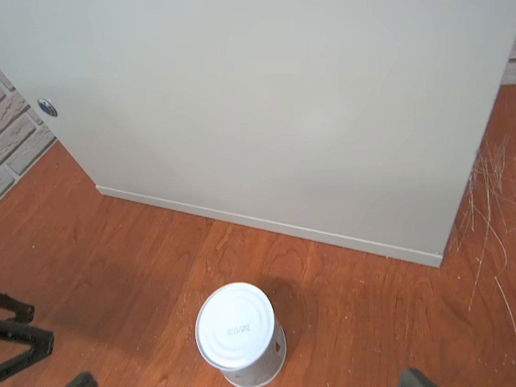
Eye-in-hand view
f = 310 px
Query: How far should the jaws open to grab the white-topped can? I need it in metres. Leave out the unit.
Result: 0.072
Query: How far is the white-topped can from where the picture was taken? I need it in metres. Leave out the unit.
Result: 0.274
